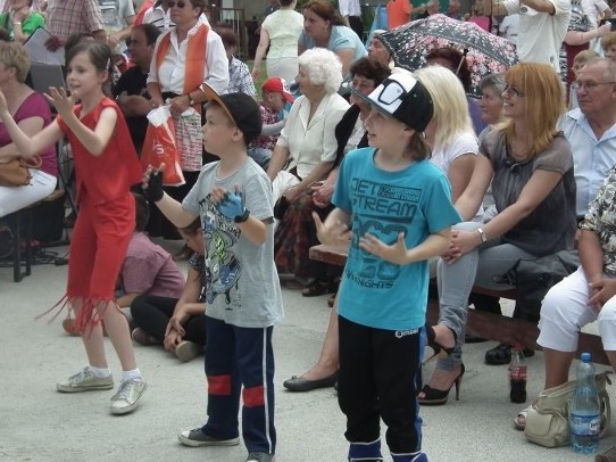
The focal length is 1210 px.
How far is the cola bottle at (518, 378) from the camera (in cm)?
572.7
